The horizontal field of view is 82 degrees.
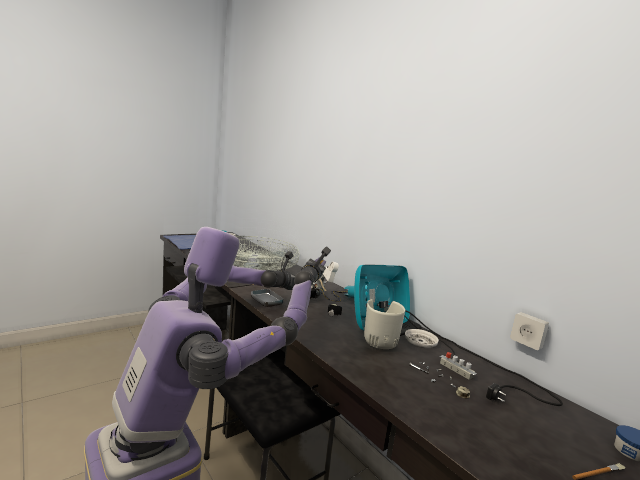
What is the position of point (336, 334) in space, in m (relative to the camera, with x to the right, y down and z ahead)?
(0.057, 0.326, 1.280)

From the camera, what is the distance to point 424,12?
53.82 inches

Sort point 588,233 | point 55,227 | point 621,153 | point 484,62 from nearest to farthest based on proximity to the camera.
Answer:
1. point 621,153
2. point 588,233
3. point 484,62
4. point 55,227

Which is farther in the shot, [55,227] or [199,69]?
[199,69]

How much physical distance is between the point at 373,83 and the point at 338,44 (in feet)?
1.069

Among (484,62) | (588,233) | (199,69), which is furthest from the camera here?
(199,69)

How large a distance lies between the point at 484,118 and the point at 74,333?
2.714 meters

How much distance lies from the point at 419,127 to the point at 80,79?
202.0 cm

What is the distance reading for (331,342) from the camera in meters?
1.219

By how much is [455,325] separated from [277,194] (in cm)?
128.2

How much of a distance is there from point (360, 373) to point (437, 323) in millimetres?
465

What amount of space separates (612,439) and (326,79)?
1702mm

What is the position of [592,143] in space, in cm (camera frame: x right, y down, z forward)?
(72.5, -25.7, 98.7)

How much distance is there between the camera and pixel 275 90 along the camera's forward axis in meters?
2.168

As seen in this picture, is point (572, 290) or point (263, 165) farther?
point (263, 165)

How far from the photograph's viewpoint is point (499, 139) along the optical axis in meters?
1.176

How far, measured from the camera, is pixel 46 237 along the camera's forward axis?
2.267 meters

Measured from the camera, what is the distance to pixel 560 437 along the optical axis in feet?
2.907

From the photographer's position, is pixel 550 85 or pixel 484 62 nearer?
pixel 550 85

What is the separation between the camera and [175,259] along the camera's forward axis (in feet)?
7.196

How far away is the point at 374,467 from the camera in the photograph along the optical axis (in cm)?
165.9

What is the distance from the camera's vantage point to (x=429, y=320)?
1.412 metres

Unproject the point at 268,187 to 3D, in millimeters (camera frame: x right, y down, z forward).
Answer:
(-316, -322, 2279)
